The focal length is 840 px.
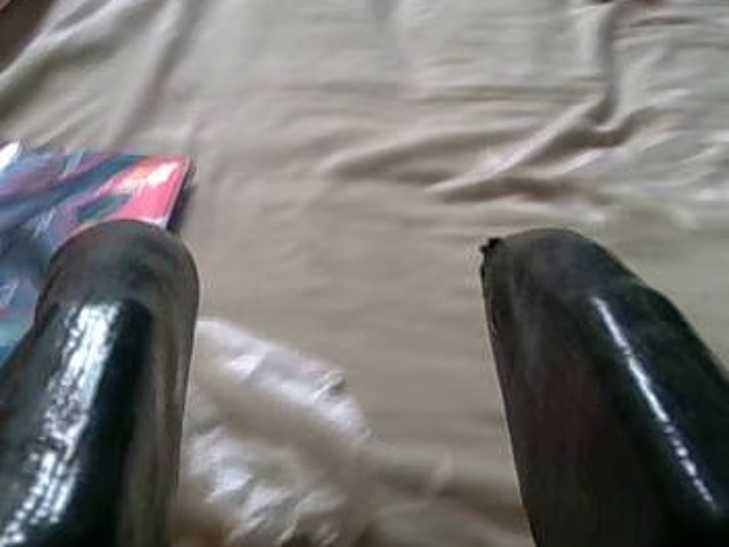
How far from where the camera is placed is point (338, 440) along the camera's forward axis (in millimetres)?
382

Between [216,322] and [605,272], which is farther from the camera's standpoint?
[216,322]

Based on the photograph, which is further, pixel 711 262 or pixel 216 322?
pixel 711 262

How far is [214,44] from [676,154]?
34.1 cm

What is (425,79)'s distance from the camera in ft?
1.985

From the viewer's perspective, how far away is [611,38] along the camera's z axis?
25.49 inches

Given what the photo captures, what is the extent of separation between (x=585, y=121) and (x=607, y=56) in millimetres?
83

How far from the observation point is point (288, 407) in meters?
0.394

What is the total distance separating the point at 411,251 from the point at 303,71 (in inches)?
7.40

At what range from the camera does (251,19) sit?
643 mm

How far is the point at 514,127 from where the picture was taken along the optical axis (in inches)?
22.55

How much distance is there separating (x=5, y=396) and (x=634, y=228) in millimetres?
495

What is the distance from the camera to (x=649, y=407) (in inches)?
2.56

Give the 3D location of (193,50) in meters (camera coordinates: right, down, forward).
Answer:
(-0.128, -0.166, 0.615)

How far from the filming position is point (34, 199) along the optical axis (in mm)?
498

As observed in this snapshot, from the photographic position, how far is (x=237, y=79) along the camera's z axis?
23.48 inches

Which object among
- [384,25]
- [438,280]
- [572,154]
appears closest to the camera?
[438,280]

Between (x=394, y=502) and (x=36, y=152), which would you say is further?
(x=36, y=152)

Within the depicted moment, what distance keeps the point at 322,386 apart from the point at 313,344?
41mm

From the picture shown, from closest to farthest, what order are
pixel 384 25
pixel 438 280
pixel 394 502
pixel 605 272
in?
pixel 605 272
pixel 394 502
pixel 438 280
pixel 384 25

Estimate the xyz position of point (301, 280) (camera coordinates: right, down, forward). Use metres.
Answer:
(-0.037, 0.005, 0.477)

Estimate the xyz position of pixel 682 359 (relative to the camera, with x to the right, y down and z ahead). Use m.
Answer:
(0.026, 0.007, 0.069)

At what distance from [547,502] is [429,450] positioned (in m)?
0.329
